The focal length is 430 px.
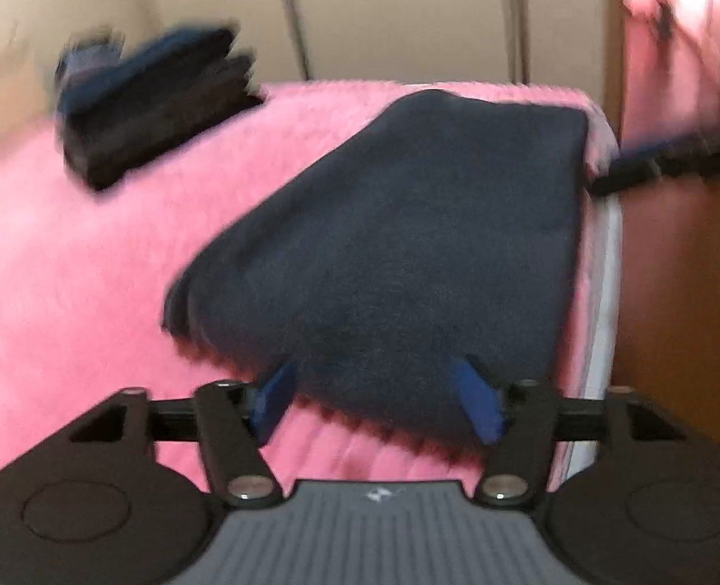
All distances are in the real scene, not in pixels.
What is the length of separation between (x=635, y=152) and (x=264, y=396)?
18.9 centimetres

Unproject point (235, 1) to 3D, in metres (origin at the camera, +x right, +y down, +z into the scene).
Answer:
(-0.545, -1.210, 1.466)

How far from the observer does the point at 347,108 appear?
0.536 metres

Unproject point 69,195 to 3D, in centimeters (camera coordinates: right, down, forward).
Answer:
(-46.7, -14.4, 56.4)

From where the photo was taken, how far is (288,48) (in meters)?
1.555

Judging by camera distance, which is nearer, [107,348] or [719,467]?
[719,467]

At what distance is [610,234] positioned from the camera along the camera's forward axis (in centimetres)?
26.1

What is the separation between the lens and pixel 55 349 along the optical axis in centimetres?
30.3

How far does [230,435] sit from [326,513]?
0.102 ft

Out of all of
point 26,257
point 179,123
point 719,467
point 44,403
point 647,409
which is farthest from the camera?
point 179,123

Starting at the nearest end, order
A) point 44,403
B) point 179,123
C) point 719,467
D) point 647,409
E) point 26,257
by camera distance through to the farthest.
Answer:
point 719,467 → point 647,409 → point 44,403 → point 26,257 → point 179,123

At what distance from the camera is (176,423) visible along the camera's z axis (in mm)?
94

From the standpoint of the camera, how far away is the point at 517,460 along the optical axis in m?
0.069

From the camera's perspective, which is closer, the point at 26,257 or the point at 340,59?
the point at 26,257

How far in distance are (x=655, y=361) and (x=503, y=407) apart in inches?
40.36

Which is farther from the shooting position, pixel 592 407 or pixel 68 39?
pixel 68 39

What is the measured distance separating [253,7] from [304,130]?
140.5 cm

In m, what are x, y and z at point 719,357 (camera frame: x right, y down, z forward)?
(0.893, 0.188, 0.796)

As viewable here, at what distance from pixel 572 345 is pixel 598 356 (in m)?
0.016

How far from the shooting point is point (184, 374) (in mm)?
260

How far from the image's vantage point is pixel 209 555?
4.8 centimetres

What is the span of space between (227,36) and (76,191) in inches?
13.86

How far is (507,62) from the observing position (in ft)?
4.082
